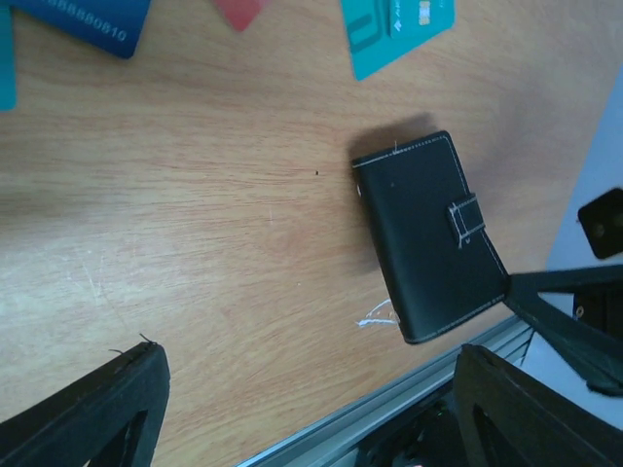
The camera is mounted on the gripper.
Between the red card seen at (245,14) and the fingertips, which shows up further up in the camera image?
the red card seen at (245,14)

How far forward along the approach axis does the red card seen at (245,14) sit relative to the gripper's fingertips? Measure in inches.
3.5in

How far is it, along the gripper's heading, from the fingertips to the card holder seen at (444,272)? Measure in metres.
0.108m

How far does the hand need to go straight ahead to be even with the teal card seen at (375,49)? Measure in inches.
5.3in

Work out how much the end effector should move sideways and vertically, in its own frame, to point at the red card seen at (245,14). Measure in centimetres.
left by 2.5cm / up by 8.3cm

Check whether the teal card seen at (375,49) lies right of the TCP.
yes

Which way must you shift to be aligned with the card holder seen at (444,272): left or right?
right

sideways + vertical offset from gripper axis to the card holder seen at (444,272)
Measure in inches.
right by 2.9in / down by 1.6in

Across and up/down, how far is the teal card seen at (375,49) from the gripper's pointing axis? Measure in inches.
right by 1.2in / up by 2.8in

